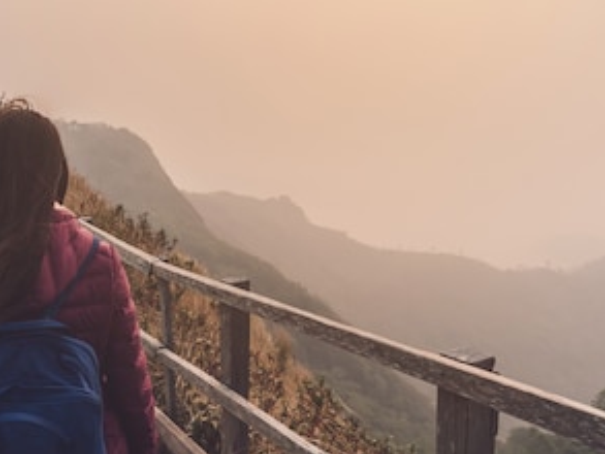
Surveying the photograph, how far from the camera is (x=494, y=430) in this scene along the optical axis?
2.51 meters

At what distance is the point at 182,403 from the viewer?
18.1 feet

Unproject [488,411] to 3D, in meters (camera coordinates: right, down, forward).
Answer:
(0.59, 0.60, 2.44)

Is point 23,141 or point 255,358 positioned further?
point 255,358

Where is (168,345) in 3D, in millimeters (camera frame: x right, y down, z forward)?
(-1029, 900, 5078)

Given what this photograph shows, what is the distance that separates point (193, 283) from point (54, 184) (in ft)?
7.24

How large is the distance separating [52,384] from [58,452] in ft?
0.62

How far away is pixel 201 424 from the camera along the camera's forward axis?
5.31 meters

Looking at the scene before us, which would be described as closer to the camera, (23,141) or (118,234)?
(23,141)

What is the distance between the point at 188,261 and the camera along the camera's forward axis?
11213mm

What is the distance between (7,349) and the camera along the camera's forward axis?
6.05 feet

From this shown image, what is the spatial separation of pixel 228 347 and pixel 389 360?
150cm

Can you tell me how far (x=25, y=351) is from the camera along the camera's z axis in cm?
185

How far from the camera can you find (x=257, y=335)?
364 inches

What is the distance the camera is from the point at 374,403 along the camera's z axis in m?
79.8

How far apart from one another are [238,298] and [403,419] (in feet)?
269

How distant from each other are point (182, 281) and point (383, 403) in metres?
83.7

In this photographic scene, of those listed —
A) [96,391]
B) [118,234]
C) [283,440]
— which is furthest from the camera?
[118,234]

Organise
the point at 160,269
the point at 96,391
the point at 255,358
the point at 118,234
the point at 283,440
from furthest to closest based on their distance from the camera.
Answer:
the point at 118,234 → the point at 255,358 → the point at 160,269 → the point at 283,440 → the point at 96,391

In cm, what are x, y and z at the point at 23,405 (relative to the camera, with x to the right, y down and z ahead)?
(-78, 50, 181)

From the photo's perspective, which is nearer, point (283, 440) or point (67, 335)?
point (67, 335)

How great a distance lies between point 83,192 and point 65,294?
41.8 ft

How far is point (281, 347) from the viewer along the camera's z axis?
8.81 metres
